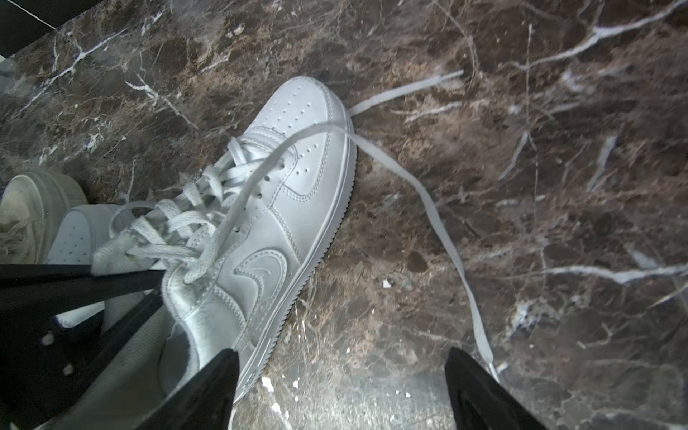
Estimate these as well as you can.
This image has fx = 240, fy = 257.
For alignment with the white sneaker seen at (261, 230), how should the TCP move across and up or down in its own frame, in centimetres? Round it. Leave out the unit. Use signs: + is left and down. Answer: 6, 0
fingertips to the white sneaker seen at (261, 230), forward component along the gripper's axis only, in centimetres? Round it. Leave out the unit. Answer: 9
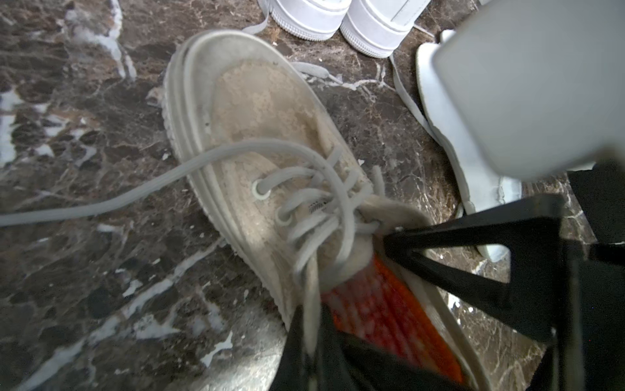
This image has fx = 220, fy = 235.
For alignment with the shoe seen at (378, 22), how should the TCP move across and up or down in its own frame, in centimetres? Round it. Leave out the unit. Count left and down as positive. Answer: -7, -13
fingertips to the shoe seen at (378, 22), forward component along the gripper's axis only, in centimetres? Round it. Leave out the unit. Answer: 19
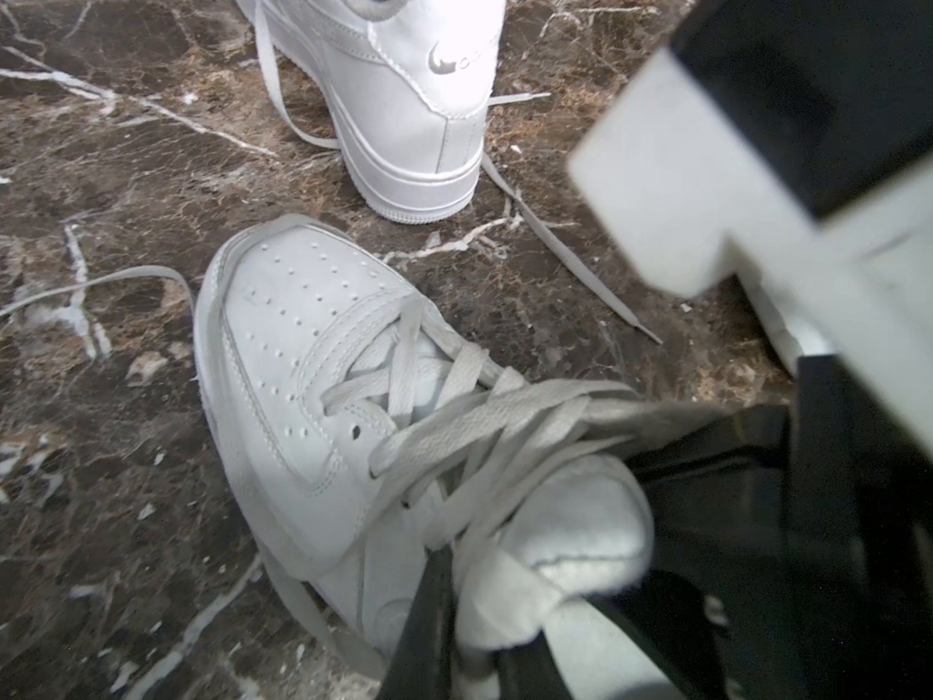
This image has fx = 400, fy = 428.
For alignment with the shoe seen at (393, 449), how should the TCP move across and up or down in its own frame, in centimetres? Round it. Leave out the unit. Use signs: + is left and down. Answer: 2, -1
